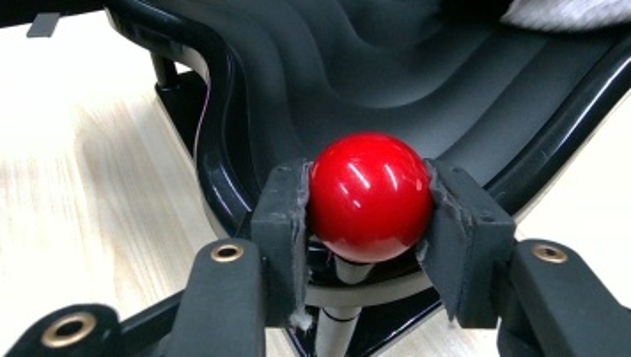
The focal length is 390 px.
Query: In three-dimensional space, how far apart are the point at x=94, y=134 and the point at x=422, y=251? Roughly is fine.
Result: Approximately 11 inches.
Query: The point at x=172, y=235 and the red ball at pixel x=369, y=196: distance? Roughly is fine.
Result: Approximately 8 inches.
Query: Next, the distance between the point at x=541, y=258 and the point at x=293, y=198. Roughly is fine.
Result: Approximately 2 inches.
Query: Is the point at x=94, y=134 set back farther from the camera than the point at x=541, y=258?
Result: Yes.
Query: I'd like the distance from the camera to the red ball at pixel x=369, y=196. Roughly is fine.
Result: Approximately 3 inches.
